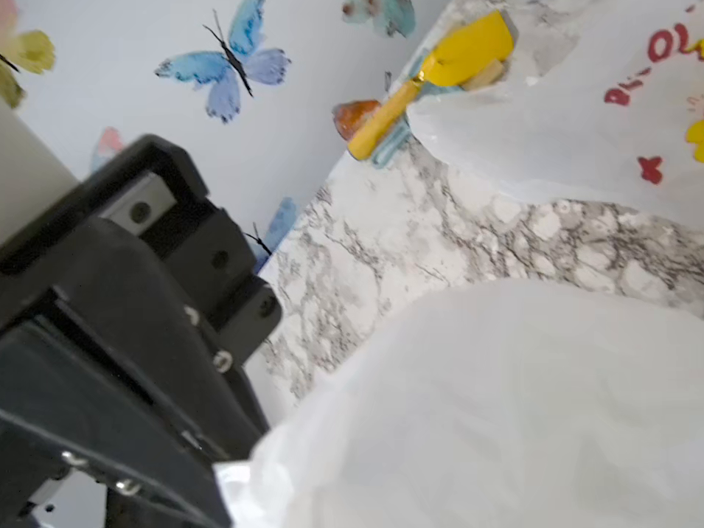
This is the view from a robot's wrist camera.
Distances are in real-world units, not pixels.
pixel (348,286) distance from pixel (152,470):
42.5cm
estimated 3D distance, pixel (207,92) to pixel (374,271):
27.7cm
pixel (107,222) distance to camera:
12.0cm
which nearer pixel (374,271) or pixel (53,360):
pixel (53,360)
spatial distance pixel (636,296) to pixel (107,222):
31.7cm
